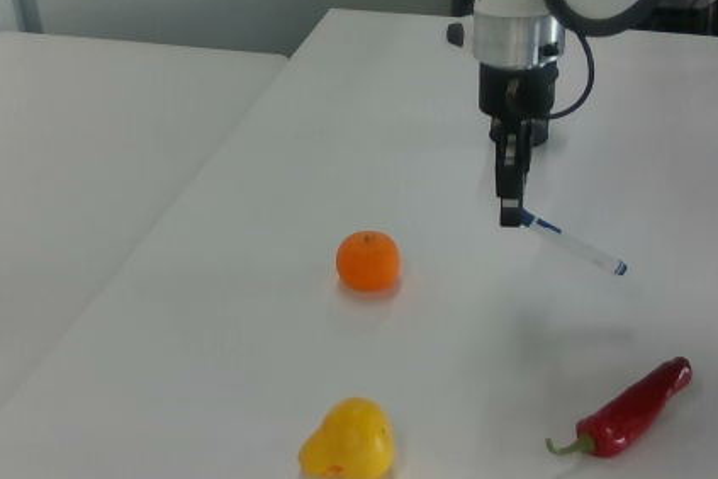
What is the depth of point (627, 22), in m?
0.859
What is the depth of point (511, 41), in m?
0.975
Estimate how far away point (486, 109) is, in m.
1.032
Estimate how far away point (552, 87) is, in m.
1.016
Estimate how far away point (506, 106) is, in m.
1.014
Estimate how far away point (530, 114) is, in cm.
101.5
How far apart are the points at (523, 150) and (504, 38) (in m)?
0.122
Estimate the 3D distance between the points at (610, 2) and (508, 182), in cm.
23.4
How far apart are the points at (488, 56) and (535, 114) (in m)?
0.075
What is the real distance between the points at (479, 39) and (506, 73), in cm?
4.5
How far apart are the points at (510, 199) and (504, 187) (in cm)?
2.3
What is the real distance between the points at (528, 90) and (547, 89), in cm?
2.1
